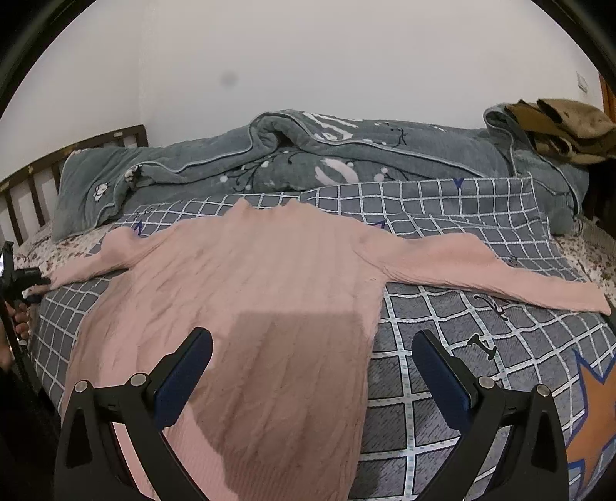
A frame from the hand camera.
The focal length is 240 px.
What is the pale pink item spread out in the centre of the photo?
A long-sleeved top
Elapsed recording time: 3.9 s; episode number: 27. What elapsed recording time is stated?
3.9 s
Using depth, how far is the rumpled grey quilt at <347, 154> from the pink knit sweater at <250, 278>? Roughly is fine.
Roughly 373 mm
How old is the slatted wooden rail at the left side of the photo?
The photo cannot show its age.
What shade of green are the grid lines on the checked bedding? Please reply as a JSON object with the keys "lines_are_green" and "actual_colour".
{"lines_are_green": false, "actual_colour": "white"}
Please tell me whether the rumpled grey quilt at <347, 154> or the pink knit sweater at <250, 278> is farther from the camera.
The rumpled grey quilt
